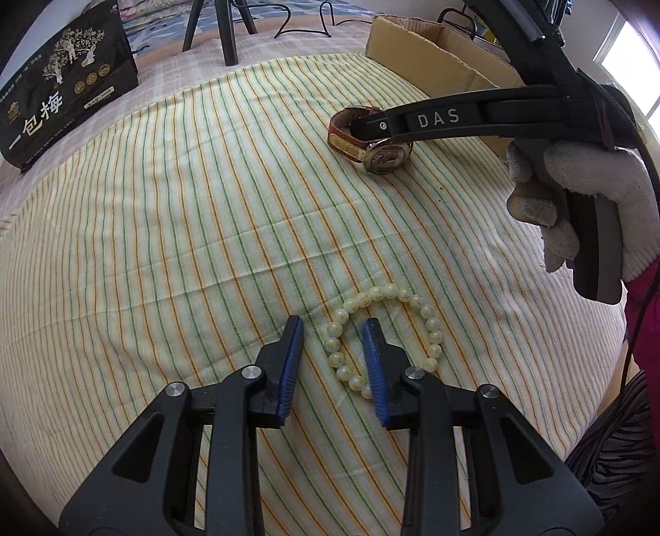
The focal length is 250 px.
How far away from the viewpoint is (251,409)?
0.062m

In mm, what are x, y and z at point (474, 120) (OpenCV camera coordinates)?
(57, -56, 78)

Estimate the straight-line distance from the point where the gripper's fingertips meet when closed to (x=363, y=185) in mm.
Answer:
88

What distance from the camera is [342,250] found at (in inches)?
5.29

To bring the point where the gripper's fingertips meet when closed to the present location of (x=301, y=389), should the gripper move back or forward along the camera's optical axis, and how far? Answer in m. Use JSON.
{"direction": "back", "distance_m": 0.024}

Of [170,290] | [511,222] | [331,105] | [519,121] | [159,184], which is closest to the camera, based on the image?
[519,121]

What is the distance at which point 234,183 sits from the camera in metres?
0.142

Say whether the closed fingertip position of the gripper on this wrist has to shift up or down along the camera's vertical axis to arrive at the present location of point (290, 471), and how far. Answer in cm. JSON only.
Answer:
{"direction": "down", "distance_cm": 6.6}

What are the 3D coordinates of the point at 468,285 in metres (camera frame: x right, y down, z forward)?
(0.083, 0.015, 0.138)

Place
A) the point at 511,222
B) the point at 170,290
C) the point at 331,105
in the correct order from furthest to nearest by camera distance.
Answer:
1. the point at 331,105
2. the point at 511,222
3. the point at 170,290

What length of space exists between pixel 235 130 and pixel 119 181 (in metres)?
0.098

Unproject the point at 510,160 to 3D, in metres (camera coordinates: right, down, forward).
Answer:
(0.093, -0.052, 0.100)

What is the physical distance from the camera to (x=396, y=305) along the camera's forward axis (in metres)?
0.127

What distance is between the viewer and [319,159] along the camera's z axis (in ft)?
0.514

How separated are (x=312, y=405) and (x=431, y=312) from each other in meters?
0.077

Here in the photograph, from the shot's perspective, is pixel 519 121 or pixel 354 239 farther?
pixel 354 239

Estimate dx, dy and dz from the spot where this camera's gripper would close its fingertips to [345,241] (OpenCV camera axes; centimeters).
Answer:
(0.8, -4.5, 0.6)

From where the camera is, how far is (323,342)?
11.5 cm

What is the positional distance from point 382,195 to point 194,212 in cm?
11.5

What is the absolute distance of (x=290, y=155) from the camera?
0.156m

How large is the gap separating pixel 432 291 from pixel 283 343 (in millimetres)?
86

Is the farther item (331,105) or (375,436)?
(331,105)

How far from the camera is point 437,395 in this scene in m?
0.064

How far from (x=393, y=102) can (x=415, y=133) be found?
0.121 metres

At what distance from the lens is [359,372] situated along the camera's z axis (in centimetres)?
11.1

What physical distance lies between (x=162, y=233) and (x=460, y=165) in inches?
8.63
